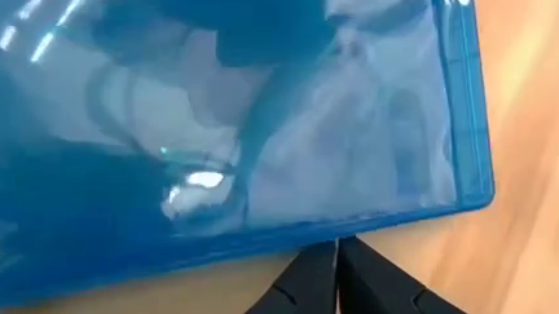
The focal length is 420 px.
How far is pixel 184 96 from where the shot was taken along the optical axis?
0.120 meters

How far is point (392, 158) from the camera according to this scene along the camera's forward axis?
0.491ft

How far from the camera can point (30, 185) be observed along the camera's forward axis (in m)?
0.103

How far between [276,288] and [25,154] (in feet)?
0.236

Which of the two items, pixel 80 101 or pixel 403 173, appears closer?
pixel 80 101

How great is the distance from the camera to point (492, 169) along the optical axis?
171mm

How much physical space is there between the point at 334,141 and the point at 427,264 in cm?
6.1

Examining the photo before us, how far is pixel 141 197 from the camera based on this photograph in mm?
113

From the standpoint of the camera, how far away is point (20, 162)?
0.103m

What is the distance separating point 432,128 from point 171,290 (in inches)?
4.31

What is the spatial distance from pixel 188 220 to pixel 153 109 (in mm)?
32

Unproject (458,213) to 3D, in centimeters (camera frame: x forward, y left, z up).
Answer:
(16.2, -7.1, -2.3)

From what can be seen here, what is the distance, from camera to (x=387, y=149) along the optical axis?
0.488ft

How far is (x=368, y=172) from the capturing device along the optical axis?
0.475 ft

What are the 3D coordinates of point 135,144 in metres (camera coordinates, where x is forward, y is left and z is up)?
(0.114, 0.038, 0.003)

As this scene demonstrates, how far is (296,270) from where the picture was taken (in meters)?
0.080

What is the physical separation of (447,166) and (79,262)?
0.130 metres

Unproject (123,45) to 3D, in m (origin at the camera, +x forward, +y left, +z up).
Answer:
(0.114, 0.041, 0.029)

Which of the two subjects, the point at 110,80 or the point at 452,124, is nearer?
the point at 110,80

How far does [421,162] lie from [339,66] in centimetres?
4.8

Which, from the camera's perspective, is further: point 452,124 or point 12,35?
point 452,124
